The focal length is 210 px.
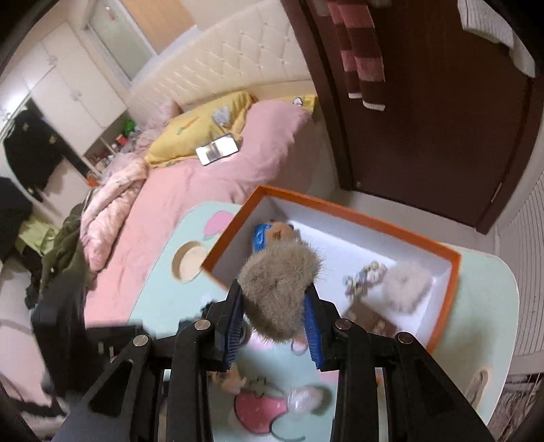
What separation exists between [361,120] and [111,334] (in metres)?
0.851

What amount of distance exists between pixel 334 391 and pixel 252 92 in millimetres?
986

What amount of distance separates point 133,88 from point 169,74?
0.583 meters

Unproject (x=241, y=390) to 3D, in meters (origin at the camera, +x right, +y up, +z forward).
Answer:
(-0.035, -0.188, 0.192)

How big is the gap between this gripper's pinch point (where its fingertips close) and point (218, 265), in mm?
120

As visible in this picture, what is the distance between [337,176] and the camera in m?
0.968

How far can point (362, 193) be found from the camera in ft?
3.145

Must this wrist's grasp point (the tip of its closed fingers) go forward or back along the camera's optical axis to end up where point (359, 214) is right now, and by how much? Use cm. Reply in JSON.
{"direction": "forward", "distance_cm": 7.2}

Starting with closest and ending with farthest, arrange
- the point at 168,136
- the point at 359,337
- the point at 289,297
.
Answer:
the point at 359,337, the point at 289,297, the point at 168,136

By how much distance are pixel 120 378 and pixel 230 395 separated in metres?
0.209

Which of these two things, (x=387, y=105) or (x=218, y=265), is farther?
(x=387, y=105)

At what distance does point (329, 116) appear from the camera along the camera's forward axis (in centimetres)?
68.0

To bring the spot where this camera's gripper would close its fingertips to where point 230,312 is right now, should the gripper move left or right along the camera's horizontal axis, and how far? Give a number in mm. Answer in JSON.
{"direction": "left", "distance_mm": 19}

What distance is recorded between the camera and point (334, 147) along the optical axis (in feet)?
2.649

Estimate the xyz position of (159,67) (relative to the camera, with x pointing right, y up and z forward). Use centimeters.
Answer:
(-64.3, 94.8, 79.9)

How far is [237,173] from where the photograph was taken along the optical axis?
582mm

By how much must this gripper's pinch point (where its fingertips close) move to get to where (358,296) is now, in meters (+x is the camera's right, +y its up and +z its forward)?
(0.096, -0.036, 0.082)

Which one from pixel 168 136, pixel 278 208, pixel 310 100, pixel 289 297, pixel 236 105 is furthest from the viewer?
pixel 168 136

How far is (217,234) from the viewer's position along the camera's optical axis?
1.129 ft

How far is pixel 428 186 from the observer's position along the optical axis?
668 millimetres

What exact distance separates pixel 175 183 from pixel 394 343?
32.02 inches

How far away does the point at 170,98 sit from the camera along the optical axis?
3.400 feet

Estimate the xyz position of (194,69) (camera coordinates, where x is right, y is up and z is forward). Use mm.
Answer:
(-374, 795, 749)

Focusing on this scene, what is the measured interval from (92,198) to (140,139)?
835 millimetres

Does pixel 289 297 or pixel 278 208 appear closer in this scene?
pixel 289 297

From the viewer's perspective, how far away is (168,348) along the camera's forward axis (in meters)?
0.063
